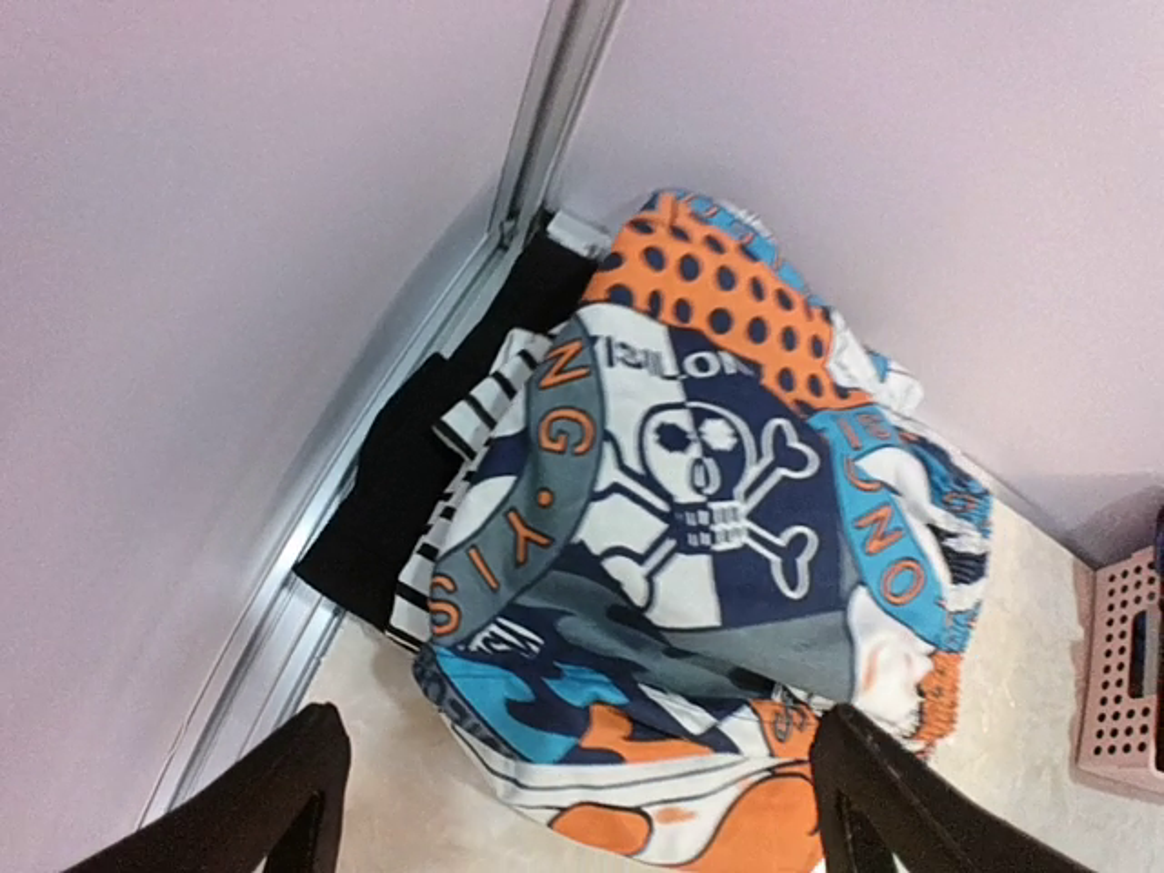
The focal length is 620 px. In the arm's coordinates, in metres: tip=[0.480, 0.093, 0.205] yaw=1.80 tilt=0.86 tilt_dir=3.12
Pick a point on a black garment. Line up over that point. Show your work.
Black garment: at (406, 468)
Spot straight below the gripper: (487, 706)
Gap right in the picture ≈ -0.033 m
Gap up in the picture ≈ 0.102 m
Picture right, in the arm's axes = (cos(yaw), sin(yaw)) = (cos(1.80), sin(1.80)) = (-0.227, 0.974)
Picture up, in the arm's axes = (-sin(yaw), cos(yaw)) = (-0.974, -0.227)
Move = gap right * picture right + gap up * picture up = -0.033 * (-0.227, 0.974) + 0.102 * (-0.974, -0.227) = (-0.092, -0.055) m
New position = tip + move = (0.480, 0.093) + (-0.092, -0.055) = (0.388, 0.038) m
Length of the move = sqrt((-0.092)^2 + (-0.055)^2) = 0.107 m
Lined up to begin with (within 0.02 m)? 0.107 >= 0.02, so no
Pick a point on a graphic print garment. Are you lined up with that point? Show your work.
Graphic print garment: at (710, 541)
Spot straight below the gripper: (487, 706)
Gap right in the picture ≈ 0.076 m
Gap up in the picture ≈ 0.058 m
Picture right, in the arm's axes = (cos(yaw), sin(yaw)) = (cos(1.80), sin(1.80)) = (-0.227, 0.974)
Picture up, in the arm's axes = (-sin(yaw), cos(yaw)) = (-0.974, -0.227)
Move = gap right * picture right + gap up * picture up = 0.076 * (-0.227, 0.974) + 0.058 * (-0.974, -0.227) = (-0.074, 0.061) m
New position = tip + move = (0.480, 0.093) + (-0.074, 0.061) = (0.406, 0.154) m
Length of the move = sqrt((-0.074)^2 + 0.061^2) = 0.096 m
Lined up (within 0.02 m)? 0.096 >= 0.02, so no
